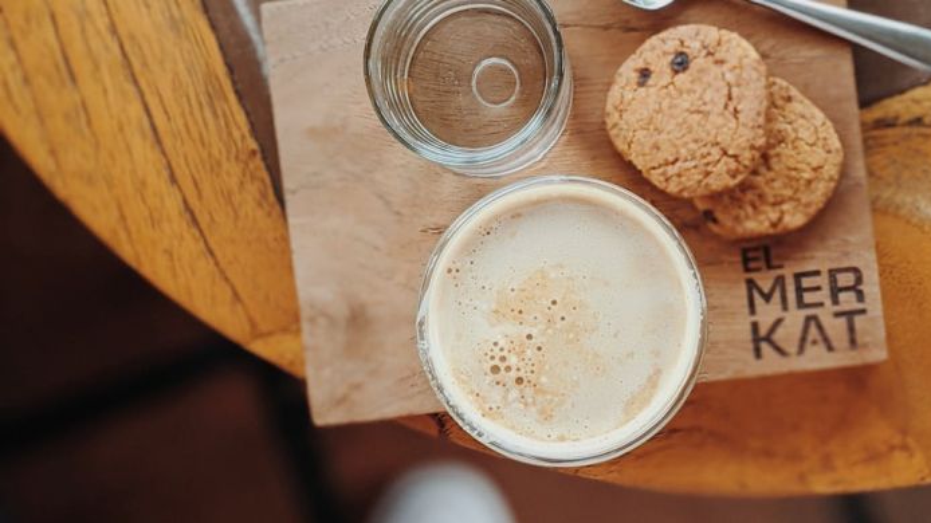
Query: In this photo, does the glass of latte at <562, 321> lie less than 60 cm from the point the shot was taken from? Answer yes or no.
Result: Yes.
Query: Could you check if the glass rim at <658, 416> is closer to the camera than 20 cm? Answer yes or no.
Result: No.
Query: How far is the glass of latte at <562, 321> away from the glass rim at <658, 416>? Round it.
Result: 4 cm.
